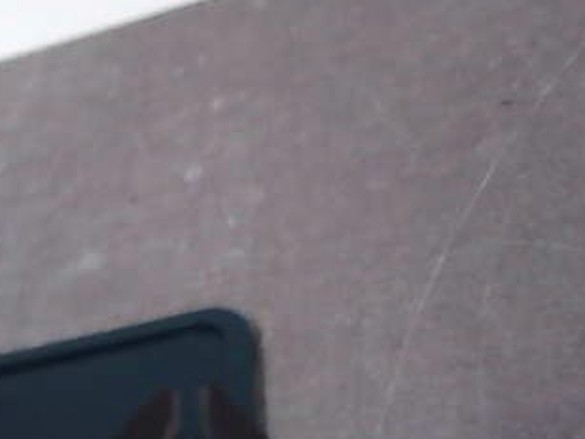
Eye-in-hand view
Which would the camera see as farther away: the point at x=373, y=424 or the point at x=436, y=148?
point at x=436, y=148

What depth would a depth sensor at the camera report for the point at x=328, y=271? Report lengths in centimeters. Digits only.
43.0

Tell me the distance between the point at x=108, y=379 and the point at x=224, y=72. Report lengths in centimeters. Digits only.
29.7

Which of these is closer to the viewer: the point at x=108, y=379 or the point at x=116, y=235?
point at x=108, y=379

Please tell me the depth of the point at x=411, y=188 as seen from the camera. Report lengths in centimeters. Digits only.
46.6

